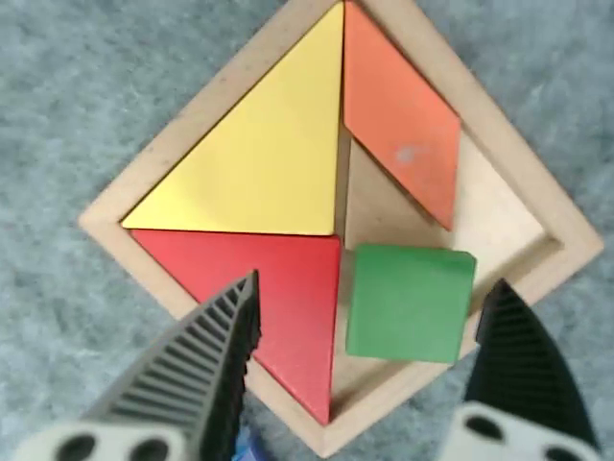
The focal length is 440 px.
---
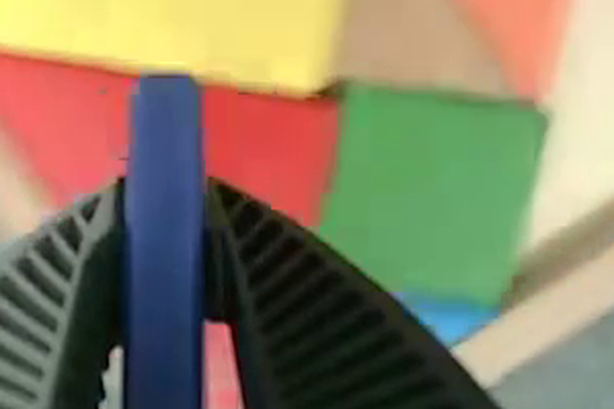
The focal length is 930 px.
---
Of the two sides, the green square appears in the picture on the right.
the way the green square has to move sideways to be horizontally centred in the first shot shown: left.
